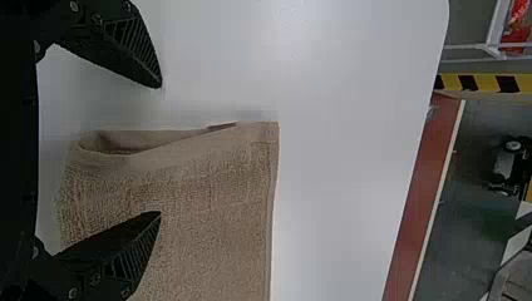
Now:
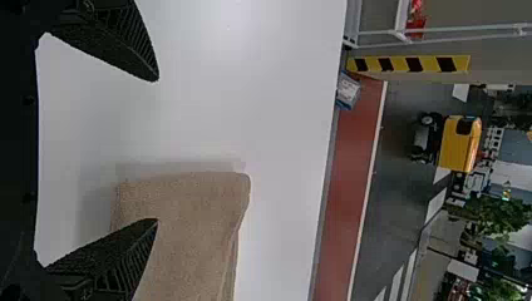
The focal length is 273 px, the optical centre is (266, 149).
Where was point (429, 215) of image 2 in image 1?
[508, 255]
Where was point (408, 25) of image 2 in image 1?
[504, 38]
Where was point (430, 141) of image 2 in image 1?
[516, 169]
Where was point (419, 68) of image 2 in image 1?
[514, 89]
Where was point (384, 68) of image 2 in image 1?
[465, 87]
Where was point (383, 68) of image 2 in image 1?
[464, 87]
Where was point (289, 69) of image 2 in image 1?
[365, 116]
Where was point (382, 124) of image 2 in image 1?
[454, 148]
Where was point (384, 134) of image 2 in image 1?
[456, 160]
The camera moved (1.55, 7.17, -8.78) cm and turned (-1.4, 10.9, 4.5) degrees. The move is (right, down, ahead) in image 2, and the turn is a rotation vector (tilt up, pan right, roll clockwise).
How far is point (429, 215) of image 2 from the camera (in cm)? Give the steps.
In image 1: (508, 255)
Lens distortion: small
With the camera's turn undone = (508, 255) rotated by (1.4, -10.9, -4.5) degrees = (432, 219)
Disparity in y = 219 - 215 = 4 px, too small to triangulate
Depth by eye ≈ 600.1 cm
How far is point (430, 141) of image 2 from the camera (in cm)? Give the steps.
In image 1: (516, 169)
Lens distortion: small
With the camera's turn undone = (516, 169) rotated by (1.4, -10.9, -4.5) degrees = (434, 145)
Disparity in x = 434 - 430 = 4 px, too small to triangulate
Depth by eye ≈ 400.3 cm
